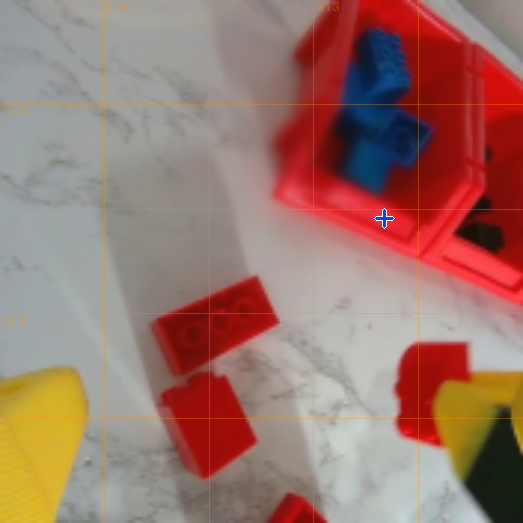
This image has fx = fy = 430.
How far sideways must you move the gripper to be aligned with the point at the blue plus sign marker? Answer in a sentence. The side-to-side move that centers the gripper on the point at the blue plus sign marker is 5.7 cm to the right.
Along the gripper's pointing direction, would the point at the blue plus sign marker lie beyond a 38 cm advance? No.
